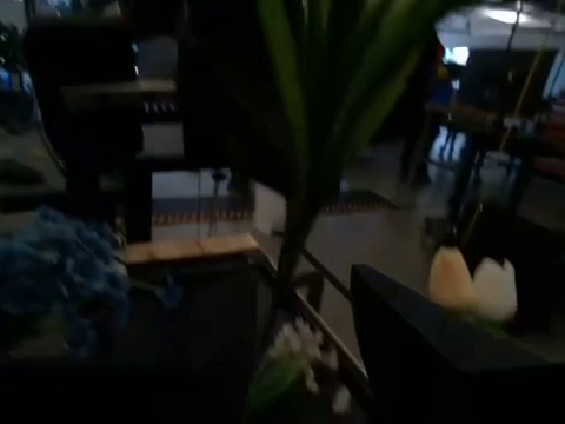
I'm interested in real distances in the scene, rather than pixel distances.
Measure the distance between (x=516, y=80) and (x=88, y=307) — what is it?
276.8 cm

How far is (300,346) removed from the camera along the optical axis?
574 mm

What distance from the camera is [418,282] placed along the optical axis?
2.552 m

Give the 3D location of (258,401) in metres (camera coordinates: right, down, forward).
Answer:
(-0.032, 0.250, 0.502)

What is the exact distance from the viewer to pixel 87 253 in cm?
32.9

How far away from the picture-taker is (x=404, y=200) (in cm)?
402.6

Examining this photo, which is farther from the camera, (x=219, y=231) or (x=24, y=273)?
(x=219, y=231)

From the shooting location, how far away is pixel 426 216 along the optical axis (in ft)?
12.087

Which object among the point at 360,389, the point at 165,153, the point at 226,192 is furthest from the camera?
the point at 226,192

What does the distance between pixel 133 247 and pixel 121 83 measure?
0.749 m

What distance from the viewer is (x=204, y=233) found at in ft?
9.106

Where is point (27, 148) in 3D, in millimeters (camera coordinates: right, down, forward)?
(-826, -204, 1201)

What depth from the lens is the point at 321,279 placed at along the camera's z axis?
0.786m

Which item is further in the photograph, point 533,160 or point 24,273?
point 533,160

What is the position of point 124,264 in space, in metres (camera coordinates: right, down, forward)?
(-0.326, 0.108, 0.772)

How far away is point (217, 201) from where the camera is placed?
11.062 ft

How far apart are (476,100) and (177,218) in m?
2.359

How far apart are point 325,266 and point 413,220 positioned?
1387mm

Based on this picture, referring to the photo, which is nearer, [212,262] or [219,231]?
[212,262]

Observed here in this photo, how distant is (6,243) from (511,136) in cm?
302.0

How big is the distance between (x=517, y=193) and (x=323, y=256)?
4.968ft

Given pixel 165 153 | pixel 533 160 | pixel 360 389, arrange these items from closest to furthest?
pixel 360 389
pixel 165 153
pixel 533 160

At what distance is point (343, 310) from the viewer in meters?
2.152
